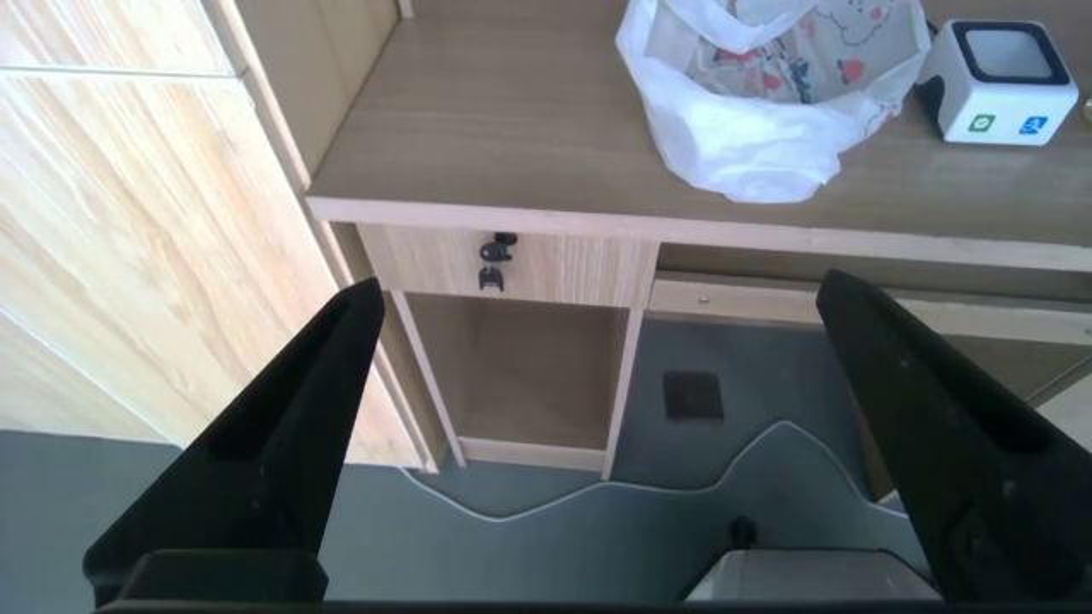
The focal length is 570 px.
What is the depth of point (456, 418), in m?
0.94
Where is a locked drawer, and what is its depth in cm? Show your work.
Position in the image: (434, 261)
Endpoints: (369, 256), (653, 275)
Size in pixels = √((653 - 369)² + (275 - 256)²) = 285 px
Actual size ≈ 28.9 cm
Distance from the camera = focal length × actual size / size in pixels = 570 × 28.9 / 285 = 57.8 cm
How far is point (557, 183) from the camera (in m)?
0.52
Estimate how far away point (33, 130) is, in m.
0.47
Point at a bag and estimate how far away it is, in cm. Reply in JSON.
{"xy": [775, 77], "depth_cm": 61.1}
